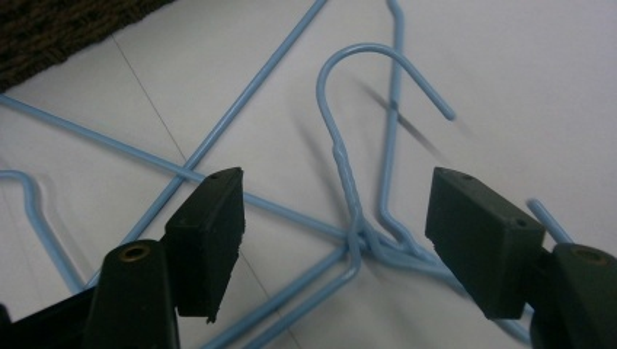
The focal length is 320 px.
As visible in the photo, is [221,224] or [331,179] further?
[331,179]

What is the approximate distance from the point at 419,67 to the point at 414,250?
0.341 feet

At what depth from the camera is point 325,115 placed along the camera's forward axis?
17.2cm

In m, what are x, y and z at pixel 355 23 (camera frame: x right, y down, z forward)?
(0.030, -0.093, 0.194)

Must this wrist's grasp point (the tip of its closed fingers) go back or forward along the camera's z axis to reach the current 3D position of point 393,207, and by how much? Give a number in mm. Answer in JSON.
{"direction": "forward", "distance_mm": 44}

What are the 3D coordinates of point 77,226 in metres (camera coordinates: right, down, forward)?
(-0.119, 0.027, 0.162)

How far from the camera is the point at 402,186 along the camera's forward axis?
159 millimetres

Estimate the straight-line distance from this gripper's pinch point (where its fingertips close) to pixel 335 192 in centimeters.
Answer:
4.8

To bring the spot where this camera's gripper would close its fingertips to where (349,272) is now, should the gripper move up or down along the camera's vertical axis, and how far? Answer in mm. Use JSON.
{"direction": "down", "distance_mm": 39}

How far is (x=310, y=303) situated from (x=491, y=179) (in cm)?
10.7

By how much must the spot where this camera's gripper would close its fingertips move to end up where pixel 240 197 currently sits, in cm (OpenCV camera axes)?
(-2.9, 0.0, -1.8)

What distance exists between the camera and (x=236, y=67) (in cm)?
18.9

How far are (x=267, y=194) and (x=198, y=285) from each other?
0.308ft

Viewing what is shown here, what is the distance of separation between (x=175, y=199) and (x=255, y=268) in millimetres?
56

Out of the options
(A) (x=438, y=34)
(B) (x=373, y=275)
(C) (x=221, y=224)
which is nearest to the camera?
(C) (x=221, y=224)

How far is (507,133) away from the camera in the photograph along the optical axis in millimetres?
165

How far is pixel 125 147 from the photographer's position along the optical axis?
6.69 inches

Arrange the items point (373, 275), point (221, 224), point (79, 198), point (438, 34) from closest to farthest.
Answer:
point (221, 224)
point (373, 275)
point (79, 198)
point (438, 34)

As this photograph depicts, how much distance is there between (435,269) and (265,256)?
0.079 m

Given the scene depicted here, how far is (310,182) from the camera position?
6.41 inches

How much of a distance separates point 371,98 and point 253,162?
0.243 feet

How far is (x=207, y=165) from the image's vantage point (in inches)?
6.67

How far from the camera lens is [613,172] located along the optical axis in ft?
0.508

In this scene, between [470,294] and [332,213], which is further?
[332,213]

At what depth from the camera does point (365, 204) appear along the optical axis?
0.157m

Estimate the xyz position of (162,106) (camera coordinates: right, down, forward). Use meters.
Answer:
(-0.084, -0.039, 0.183)

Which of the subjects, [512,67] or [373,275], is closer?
[373,275]
